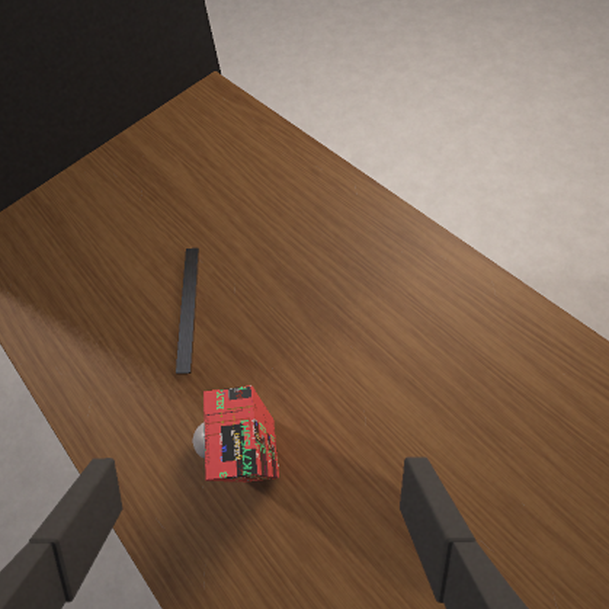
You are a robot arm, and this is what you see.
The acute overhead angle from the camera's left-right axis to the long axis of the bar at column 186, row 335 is 87 deg.
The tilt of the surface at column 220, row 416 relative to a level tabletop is 0 deg.
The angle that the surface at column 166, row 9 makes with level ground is 90 deg.
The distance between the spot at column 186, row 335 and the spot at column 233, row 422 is 0.231 m.
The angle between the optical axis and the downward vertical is 27 deg.
